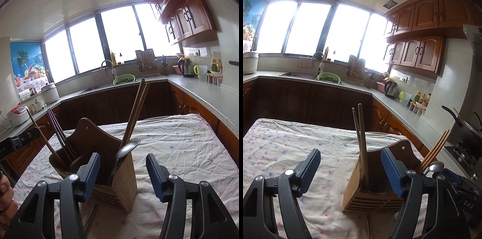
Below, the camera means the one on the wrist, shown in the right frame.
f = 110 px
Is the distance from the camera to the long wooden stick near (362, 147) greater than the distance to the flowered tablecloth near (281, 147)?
no

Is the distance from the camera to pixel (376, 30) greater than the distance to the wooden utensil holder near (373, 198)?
yes

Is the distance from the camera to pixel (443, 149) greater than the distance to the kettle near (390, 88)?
no

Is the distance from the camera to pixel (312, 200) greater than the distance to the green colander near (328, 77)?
no

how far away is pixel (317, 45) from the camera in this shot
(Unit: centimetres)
149.0 centimetres

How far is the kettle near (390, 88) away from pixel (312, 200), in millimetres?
1477 millimetres

